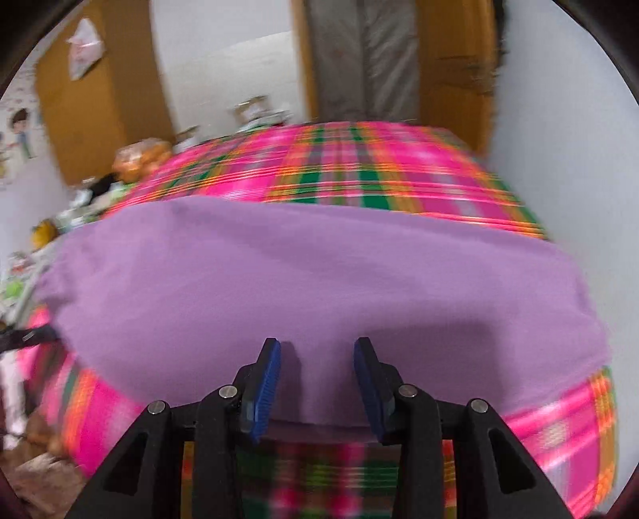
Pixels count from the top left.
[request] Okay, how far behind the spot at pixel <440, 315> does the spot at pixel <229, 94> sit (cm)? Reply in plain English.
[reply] The spot at pixel <229, 94> is farther by 106.6 centimeters.
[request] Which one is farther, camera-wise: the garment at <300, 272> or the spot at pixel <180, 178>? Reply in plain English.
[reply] I think the spot at pixel <180, 178>.
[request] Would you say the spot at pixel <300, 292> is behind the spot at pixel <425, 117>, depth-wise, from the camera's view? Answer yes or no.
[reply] no
